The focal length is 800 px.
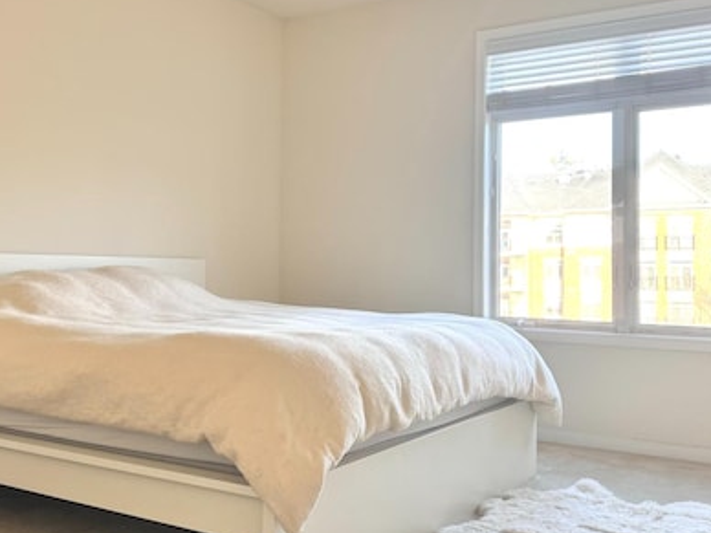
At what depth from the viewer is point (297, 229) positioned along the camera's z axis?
16.6ft

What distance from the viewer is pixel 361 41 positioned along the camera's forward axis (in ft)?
15.8

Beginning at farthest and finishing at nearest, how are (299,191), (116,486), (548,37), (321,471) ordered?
(299,191) > (548,37) > (116,486) > (321,471)

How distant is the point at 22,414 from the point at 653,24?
3.36 meters

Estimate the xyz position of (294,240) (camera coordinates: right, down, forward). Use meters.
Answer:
(-0.39, -0.16, 5.06)

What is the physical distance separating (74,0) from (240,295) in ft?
6.23

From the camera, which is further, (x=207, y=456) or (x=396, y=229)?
(x=396, y=229)

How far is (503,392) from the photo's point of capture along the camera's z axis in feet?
9.66

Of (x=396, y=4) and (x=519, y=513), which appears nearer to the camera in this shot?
(x=519, y=513)

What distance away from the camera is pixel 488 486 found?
299 cm

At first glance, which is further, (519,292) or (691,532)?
(519,292)

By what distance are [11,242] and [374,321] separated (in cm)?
166

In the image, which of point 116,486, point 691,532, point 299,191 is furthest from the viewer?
point 299,191

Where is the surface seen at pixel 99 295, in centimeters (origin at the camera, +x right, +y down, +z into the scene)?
(-104, 12, 325)

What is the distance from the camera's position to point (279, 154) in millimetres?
5104

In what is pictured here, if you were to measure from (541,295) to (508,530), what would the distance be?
191 cm

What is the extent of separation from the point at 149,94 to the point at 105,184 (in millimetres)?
566

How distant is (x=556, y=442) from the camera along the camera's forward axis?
4197mm

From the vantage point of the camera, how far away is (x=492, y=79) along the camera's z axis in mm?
4440

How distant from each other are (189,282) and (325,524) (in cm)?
201

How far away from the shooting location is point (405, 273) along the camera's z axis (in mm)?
4663

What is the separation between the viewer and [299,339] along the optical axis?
86.4 inches

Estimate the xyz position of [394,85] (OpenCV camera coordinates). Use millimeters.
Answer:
(232, -1073, 4716)
